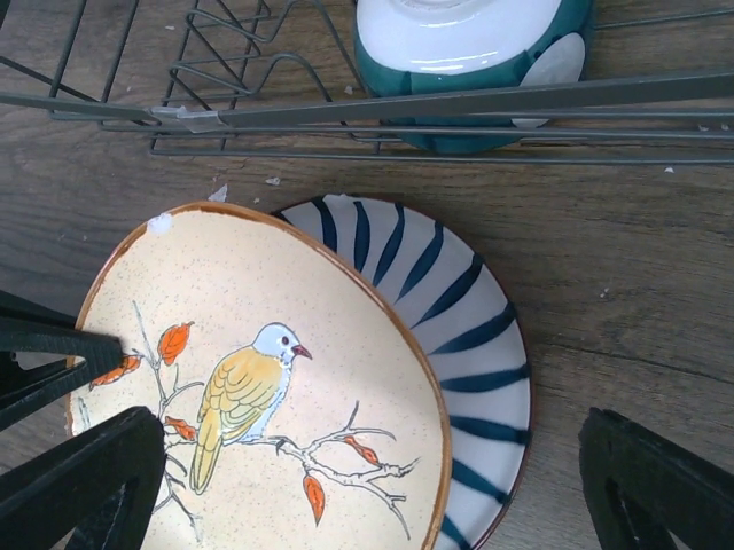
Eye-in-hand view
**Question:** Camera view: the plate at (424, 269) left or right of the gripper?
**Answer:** Right

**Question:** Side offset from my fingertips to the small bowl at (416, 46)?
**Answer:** 2 centimetres to the right

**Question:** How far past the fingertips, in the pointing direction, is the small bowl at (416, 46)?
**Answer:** 14 centimetres

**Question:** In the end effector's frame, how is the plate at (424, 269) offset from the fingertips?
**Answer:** 3 centimetres to the right; 2 centimetres down; 13 centimetres forward

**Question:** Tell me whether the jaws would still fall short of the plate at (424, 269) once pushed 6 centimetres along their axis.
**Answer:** Yes

